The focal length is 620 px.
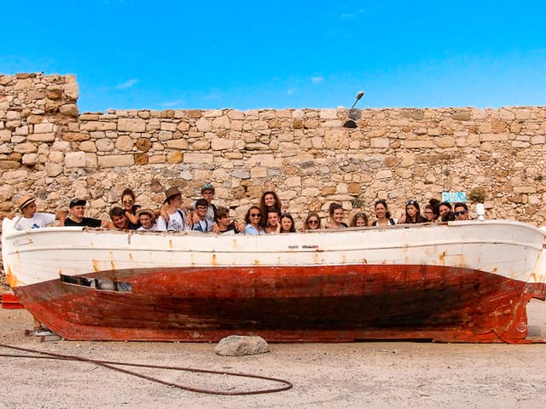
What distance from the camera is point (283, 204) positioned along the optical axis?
9852 mm

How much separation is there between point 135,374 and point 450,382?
243 cm

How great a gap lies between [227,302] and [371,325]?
4.84 feet

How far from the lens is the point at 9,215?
7.37m

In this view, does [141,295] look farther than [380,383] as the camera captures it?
Yes

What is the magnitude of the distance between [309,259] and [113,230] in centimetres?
199

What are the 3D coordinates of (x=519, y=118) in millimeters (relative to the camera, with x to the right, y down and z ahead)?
(4021, -1415, 10133)

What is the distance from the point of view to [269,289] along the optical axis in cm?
606

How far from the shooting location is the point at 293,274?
6004mm

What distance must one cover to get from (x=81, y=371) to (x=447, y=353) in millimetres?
3300

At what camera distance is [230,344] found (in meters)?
5.70

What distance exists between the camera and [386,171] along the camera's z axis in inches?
392

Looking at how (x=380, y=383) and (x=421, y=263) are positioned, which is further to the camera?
(x=421, y=263)

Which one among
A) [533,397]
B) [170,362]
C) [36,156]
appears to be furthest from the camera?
[36,156]

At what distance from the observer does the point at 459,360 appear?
548cm

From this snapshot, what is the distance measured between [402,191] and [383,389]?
232 inches

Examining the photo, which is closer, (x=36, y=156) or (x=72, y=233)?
(x=72, y=233)

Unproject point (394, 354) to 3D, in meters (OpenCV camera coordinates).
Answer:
(1.13, 1.40, 5.78)

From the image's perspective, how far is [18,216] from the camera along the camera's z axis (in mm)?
7203

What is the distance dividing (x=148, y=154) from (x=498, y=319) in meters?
5.84

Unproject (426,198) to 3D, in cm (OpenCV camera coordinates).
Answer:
(247, -10, 1001)

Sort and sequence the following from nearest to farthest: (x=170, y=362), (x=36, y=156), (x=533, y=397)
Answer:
(x=533, y=397), (x=170, y=362), (x=36, y=156)

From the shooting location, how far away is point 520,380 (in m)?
4.71
